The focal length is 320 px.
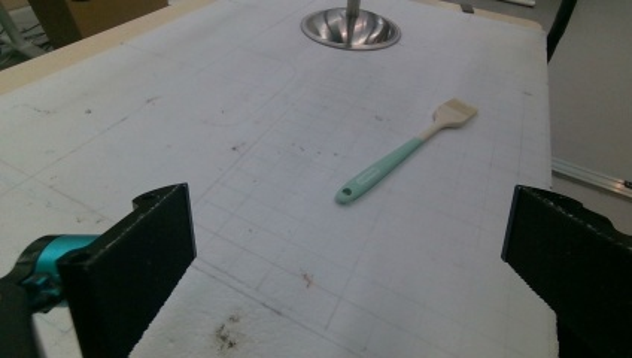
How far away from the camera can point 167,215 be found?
8.1 centimetres

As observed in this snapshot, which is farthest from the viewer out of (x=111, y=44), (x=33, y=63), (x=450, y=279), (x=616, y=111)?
(x=616, y=111)

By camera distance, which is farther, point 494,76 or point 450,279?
point 494,76

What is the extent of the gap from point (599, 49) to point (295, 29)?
1.016 meters

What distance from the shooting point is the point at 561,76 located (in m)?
1.042

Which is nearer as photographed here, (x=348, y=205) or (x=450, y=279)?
(x=450, y=279)

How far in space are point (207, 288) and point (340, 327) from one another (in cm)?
8.3

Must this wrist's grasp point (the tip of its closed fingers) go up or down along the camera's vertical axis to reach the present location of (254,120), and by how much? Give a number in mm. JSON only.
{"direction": "up", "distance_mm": 65}

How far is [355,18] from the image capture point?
18.69 inches

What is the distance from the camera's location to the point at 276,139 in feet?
0.972

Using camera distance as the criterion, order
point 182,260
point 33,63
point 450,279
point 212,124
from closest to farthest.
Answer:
1. point 182,260
2. point 450,279
3. point 212,124
4. point 33,63

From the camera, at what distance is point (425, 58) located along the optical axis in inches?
16.91

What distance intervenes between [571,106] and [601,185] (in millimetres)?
306

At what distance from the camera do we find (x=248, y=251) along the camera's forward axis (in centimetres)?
21.6

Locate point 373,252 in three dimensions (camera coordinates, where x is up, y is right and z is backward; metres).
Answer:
(-0.050, 0.039, -0.220)

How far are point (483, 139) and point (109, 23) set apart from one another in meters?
1.573

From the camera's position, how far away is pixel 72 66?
36.6cm

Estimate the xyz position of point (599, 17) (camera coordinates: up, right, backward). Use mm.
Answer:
(461, 809, -918)

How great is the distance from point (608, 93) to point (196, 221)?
4.298ft

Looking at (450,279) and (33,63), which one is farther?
(33,63)

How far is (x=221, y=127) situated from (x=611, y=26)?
46.42 inches

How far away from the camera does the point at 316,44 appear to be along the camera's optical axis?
1.447 ft

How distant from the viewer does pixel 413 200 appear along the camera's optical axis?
0.255m

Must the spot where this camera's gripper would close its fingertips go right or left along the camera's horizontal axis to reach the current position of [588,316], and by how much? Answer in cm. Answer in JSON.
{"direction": "right", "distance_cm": 4.1}

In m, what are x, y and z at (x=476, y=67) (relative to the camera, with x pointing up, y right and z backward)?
(0.145, 0.209, -0.420)

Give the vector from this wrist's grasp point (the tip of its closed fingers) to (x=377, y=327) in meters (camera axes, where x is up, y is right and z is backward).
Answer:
(-0.078, 0.026, -0.072)

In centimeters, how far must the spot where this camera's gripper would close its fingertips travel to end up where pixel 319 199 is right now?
13.8
